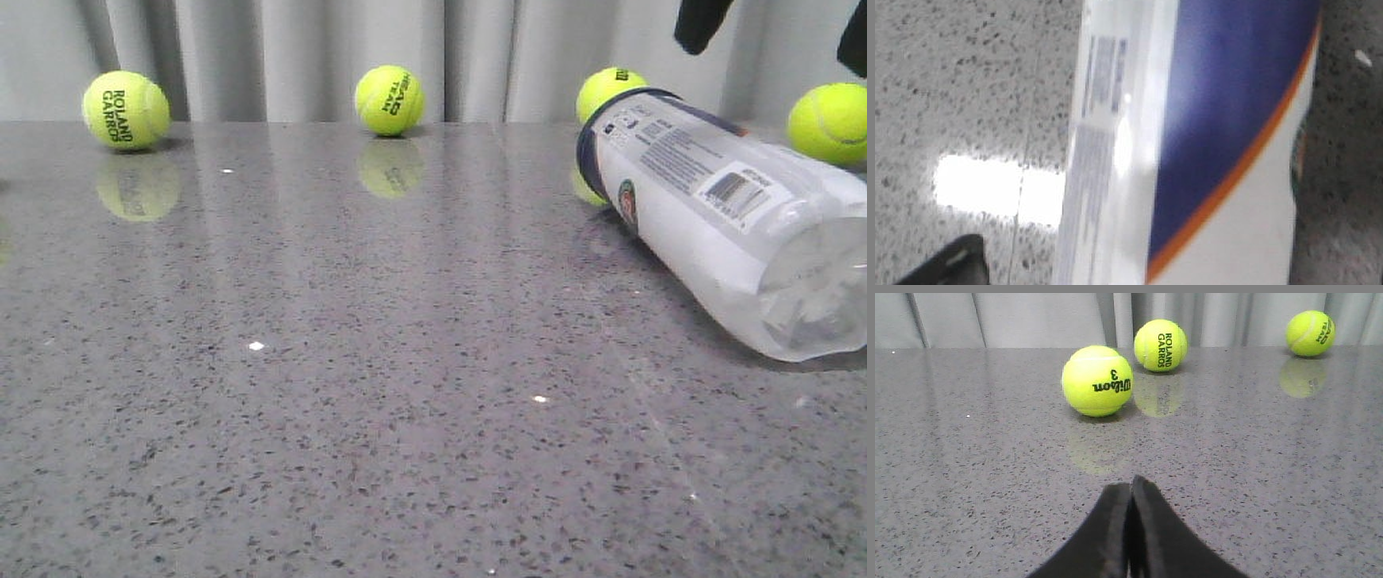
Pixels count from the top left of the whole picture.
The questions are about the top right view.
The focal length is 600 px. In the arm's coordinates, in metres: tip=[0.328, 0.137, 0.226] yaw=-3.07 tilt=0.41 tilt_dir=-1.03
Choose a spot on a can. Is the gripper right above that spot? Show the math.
Can: pixel (1217, 115)
Where the gripper would land: (1233, 232)
Offset right in the picture: about -0.004 m
Offset up in the picture: about 0.031 m
Picture right, in the arm's axes = (cos(yaw), sin(yaw)) = (cos(-3.07), sin(-3.07)) = (-0.997, -0.072)
Picture up, in the arm's axes = (-sin(yaw), cos(yaw)) = (0.072, -0.997)
Move = offset right * picture right + offset up * picture up = -0.004 * (-0.997, -0.072) + 0.031 * (0.072, -0.997) = (0.006, -0.031) m
New position = tip + move = (0.328, 0.137) + (0.006, -0.031) = (0.334, 0.106) m
Length of the move = sqrt(0.006^2 + (-0.031)^2) = 0.032 m
Lined up (within 0.02 m)? 0.032 >= 0.02, so no
